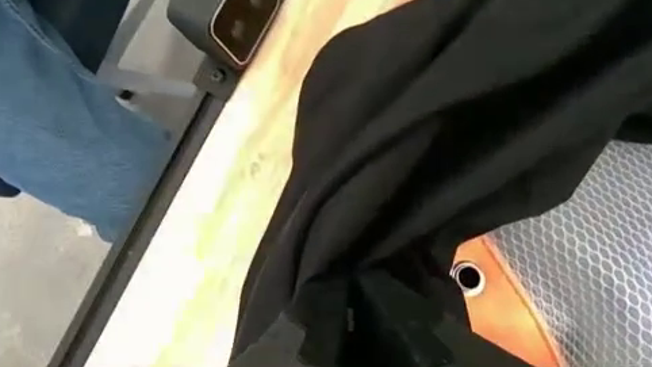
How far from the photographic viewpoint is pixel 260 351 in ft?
0.199

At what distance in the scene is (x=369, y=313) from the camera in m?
0.083

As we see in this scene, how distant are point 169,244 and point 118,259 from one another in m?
0.036

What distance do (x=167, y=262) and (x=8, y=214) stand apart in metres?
1.328

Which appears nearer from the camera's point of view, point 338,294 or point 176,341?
point 338,294

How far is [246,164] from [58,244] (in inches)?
48.28

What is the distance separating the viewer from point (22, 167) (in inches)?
19.15

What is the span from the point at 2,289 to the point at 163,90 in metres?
0.784

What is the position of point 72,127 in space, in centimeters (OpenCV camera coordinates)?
(-29.0, -6.3, 48.5)

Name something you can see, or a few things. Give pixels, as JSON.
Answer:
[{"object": "backpack", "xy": [437, 129]}]

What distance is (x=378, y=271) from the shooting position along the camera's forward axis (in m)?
0.097

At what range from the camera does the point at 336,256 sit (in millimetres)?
110

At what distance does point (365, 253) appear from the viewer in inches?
4.67

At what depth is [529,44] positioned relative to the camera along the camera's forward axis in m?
0.135

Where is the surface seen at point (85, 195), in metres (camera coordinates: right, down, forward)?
(-0.278, 0.014, 0.489)

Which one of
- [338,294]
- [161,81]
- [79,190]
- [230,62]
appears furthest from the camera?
[161,81]

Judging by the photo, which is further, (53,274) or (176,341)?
(53,274)

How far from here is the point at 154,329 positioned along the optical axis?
23.9cm
